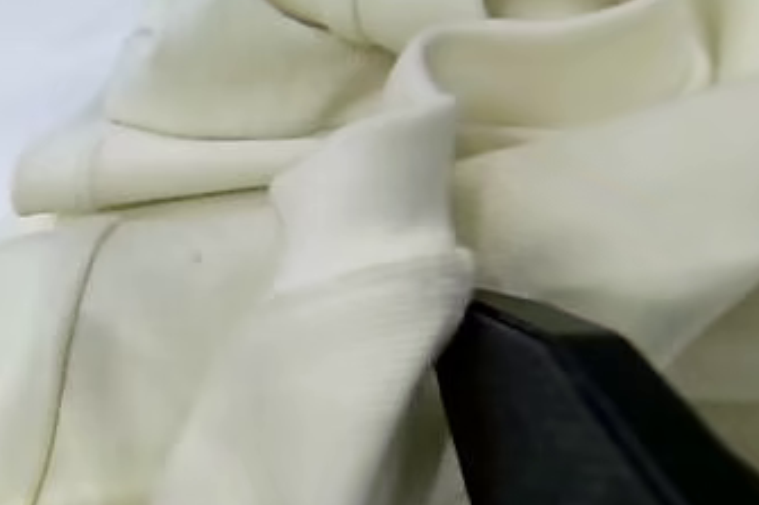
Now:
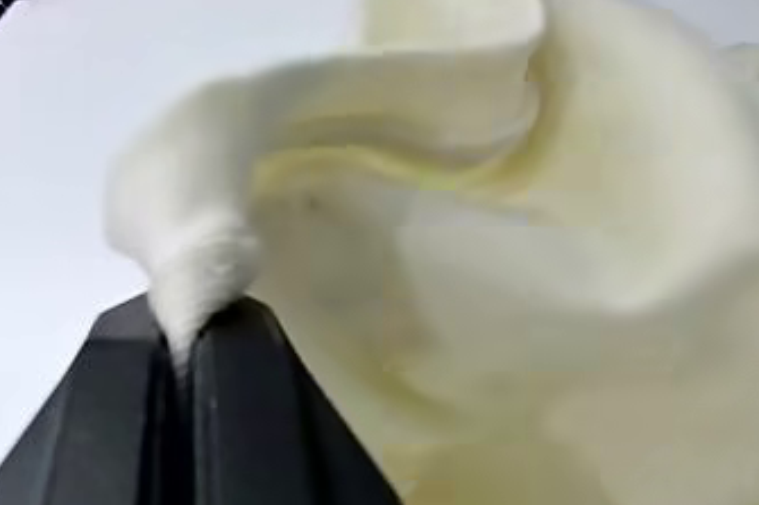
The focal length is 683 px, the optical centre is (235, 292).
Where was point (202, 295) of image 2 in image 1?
moved
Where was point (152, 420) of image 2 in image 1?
on the gripper
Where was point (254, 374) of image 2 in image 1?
on the gripper
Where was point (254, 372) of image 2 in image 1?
on the gripper
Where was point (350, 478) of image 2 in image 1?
on the gripper
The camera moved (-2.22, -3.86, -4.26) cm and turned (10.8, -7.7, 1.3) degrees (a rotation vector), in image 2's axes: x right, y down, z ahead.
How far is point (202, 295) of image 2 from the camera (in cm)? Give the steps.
Same point in image 1: it moved, so can't triangulate
Depth ≈ 7.6 cm
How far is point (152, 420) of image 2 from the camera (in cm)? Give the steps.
Same point in image 1: it moves with the camera, so can't triangulate
Depth ≈ 6.7 cm
